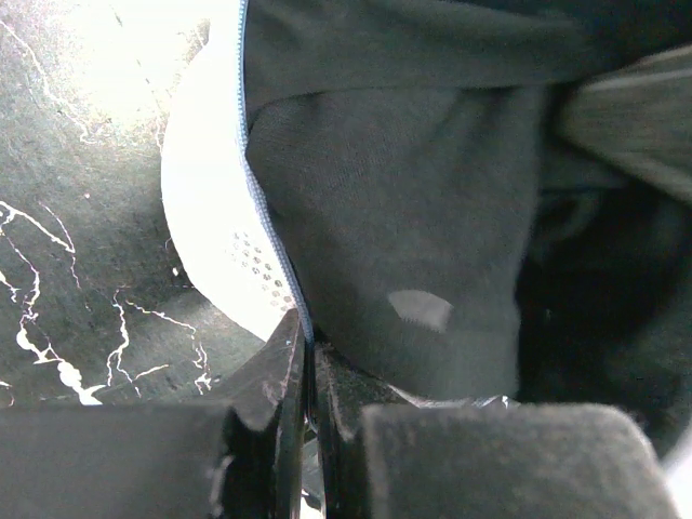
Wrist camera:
dist the surface at <119, 375> to the surface at <154, 490> ... 22.0 cm
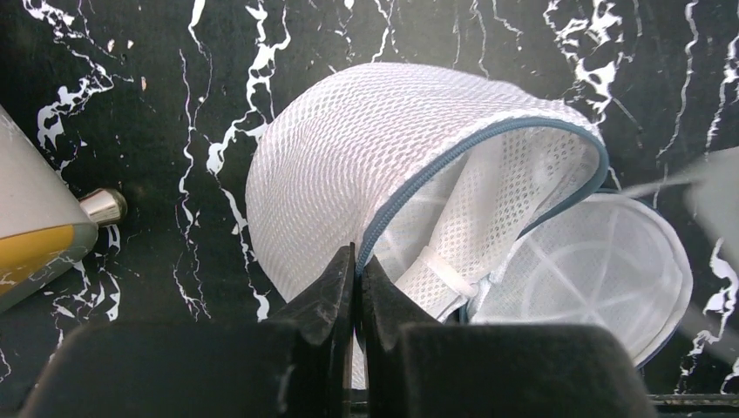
dist the laundry bag at <349, 148> to the surface at <366, 33> ... 11.9 cm
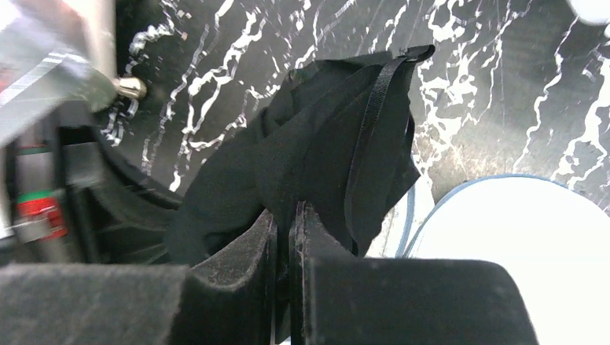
dist the surface at <11, 59> to the surface at <100, 209> ... 6.6 cm
